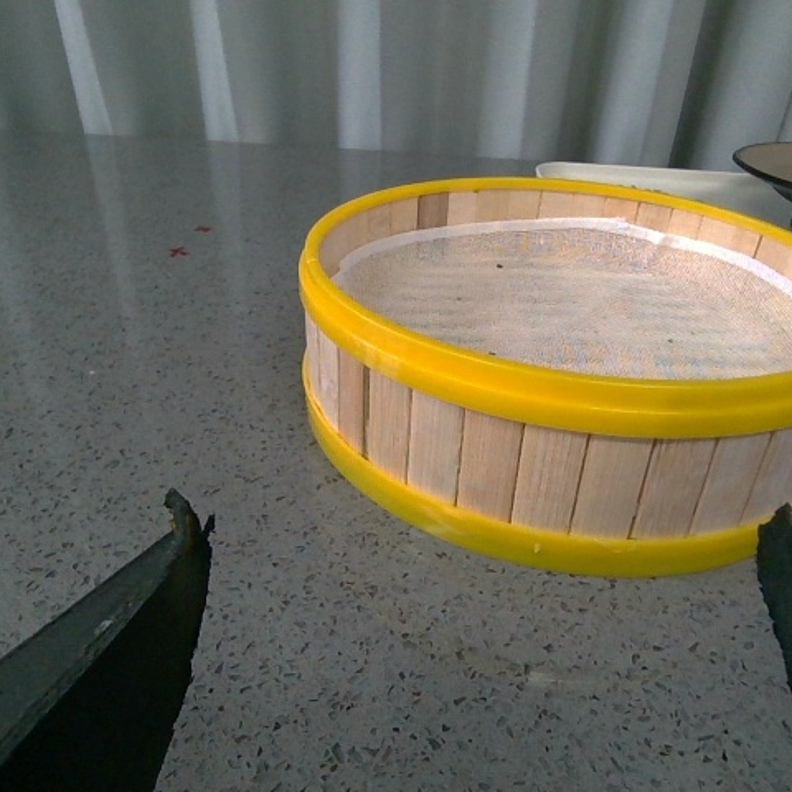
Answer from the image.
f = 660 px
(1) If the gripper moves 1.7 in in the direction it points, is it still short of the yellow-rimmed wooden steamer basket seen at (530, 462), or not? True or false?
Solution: true
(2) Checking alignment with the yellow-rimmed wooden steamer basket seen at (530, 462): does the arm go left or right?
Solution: right
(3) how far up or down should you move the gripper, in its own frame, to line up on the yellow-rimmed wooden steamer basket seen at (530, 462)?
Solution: down by 1.5 in
